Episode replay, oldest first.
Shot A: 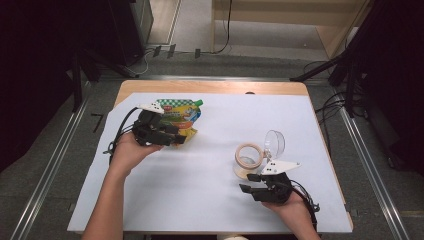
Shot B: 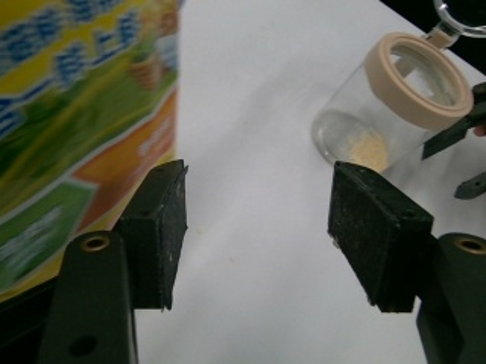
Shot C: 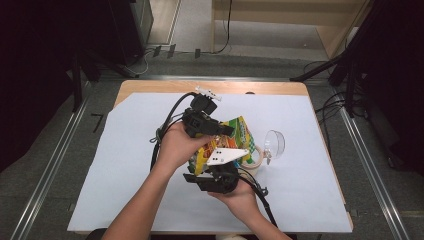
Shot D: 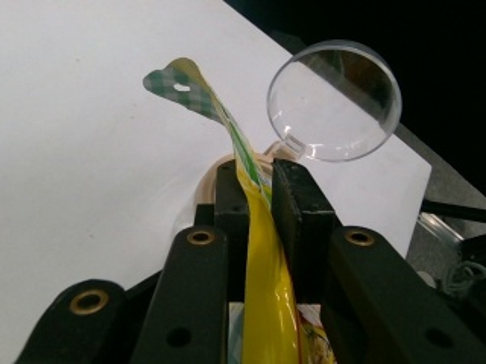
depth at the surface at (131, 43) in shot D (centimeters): 35.3
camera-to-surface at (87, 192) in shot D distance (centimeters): 27.0
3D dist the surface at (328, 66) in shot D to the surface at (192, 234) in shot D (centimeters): 15.8
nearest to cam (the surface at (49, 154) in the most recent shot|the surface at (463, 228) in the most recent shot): surface at (49, 154) in the most recent shot
